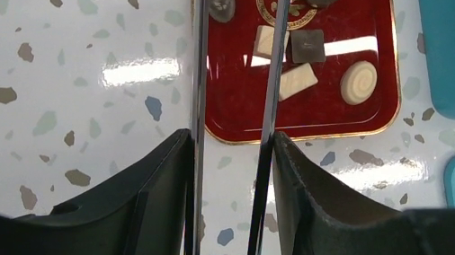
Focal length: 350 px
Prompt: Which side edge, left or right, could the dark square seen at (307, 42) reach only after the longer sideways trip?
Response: Left

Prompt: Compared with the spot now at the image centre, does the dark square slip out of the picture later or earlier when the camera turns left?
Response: Earlier

